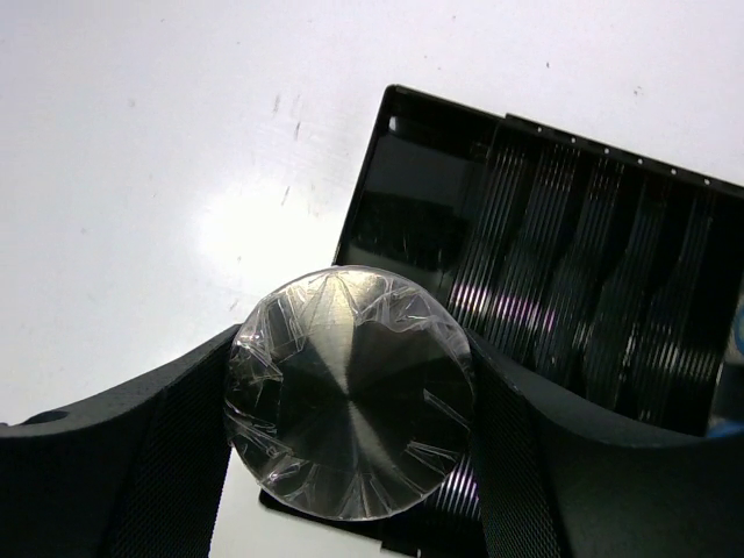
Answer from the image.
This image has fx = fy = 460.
the plastic-wrapped silver lid camera range (mm): 113
width of the plastic-wrapped silver lid in scene (mm): 64
